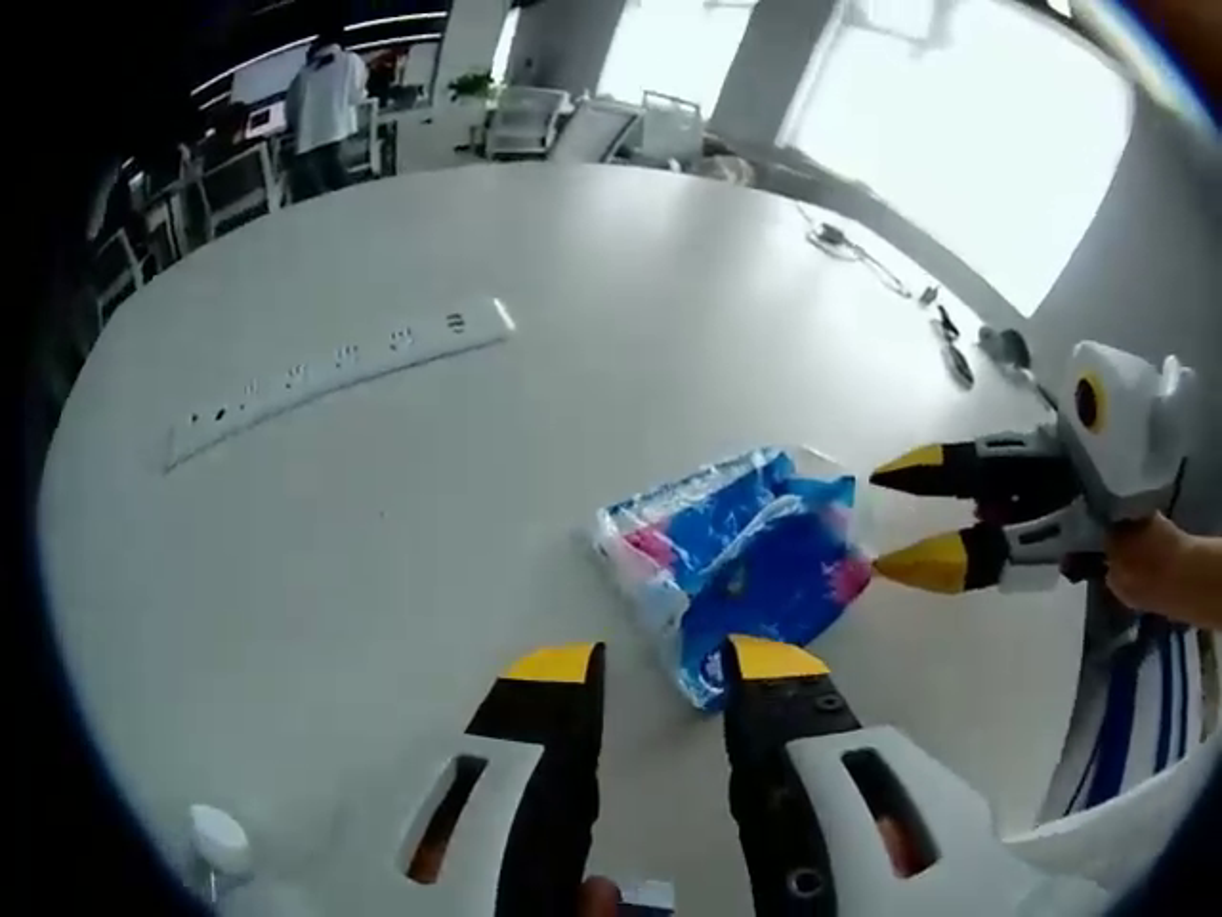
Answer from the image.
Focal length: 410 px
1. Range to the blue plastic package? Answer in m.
0.181
